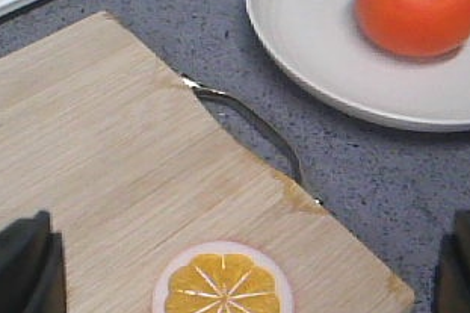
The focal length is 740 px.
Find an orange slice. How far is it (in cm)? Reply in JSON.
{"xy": [222, 310], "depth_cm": 30.6}
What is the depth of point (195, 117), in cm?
38.2
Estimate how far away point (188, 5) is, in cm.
46.9
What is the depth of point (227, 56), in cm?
44.0
